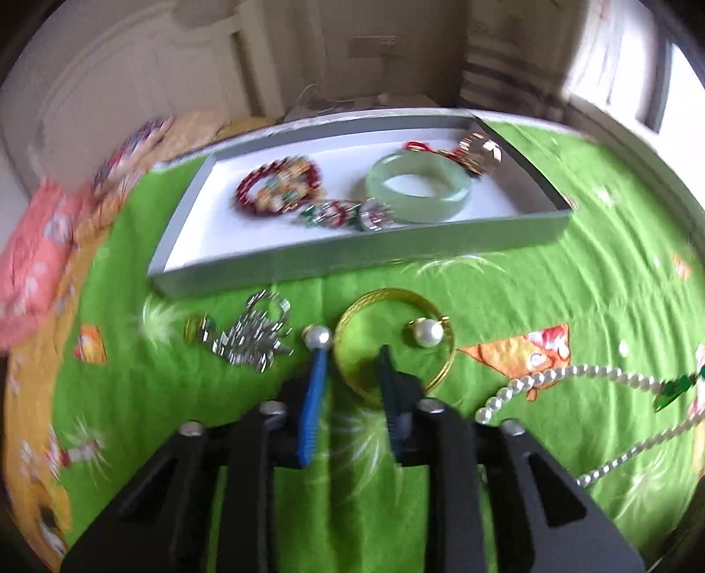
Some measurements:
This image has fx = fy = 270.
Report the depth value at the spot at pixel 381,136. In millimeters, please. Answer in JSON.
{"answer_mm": 245}
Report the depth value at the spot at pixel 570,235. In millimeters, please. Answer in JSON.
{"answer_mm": 162}
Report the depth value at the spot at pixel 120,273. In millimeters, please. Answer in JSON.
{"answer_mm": 192}
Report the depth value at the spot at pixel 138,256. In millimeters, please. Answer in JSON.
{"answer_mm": 198}
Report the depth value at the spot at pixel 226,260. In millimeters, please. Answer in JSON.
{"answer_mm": 138}
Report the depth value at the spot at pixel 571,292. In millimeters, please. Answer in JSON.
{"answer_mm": 136}
